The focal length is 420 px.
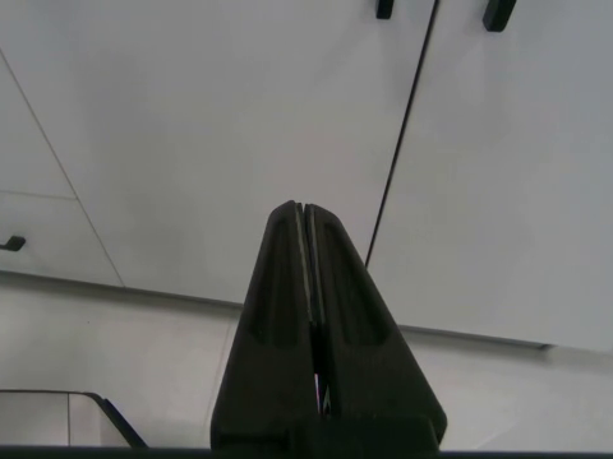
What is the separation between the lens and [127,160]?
1.463 feet

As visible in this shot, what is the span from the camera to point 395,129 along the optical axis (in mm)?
395

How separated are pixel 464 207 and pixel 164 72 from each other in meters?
0.335

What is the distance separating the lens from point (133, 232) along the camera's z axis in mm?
542

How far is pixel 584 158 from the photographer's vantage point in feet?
1.333

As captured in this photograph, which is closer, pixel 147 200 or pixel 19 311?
pixel 147 200

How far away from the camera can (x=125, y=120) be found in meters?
0.406

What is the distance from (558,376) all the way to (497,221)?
0.383 m

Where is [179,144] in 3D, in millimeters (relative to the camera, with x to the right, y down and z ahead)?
(-132, -88, 424)

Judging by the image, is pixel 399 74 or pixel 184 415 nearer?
pixel 399 74

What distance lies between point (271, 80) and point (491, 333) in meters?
0.520

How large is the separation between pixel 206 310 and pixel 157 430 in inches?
8.06

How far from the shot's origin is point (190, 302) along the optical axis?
73.6 cm

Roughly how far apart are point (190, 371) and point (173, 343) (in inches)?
2.34

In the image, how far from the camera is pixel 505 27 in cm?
32.0

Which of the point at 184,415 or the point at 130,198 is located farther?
the point at 184,415

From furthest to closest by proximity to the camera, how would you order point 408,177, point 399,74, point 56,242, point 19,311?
1. point 19,311
2. point 56,242
3. point 408,177
4. point 399,74

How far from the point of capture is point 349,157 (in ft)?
1.391

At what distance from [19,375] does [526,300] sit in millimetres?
776

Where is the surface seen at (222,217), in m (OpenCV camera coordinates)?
(-0.103, -0.015, 0.506)

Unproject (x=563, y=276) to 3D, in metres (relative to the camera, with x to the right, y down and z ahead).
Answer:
(0.317, 0.058, 0.542)

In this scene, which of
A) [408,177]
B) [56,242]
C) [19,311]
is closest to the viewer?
[408,177]

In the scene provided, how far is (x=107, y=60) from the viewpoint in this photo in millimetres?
356
